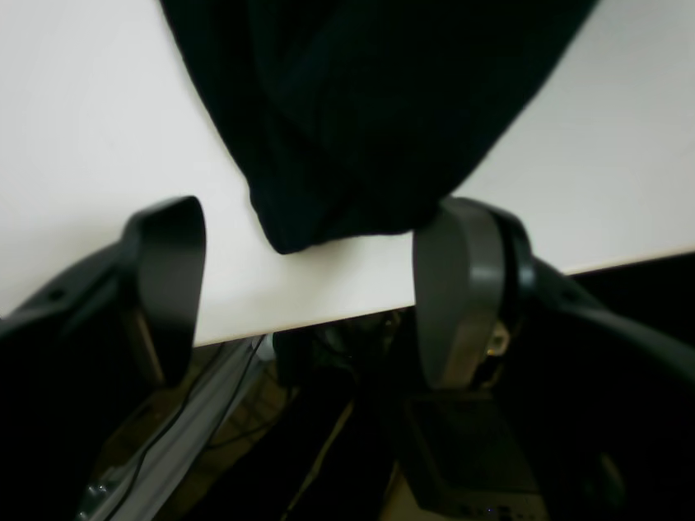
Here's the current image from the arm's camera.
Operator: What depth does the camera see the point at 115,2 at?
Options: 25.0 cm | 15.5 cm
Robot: 15.5 cm
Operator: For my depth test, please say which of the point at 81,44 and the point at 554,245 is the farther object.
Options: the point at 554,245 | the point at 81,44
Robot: the point at 81,44
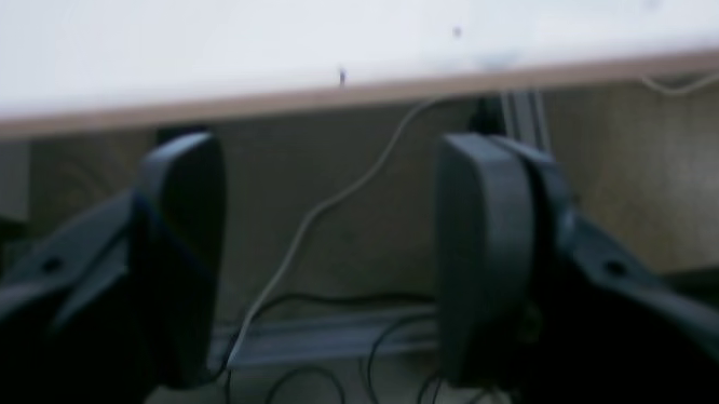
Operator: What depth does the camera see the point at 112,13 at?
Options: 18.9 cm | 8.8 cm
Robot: 18.9 cm
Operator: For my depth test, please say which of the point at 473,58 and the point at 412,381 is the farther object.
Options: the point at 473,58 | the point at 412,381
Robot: the point at 412,381
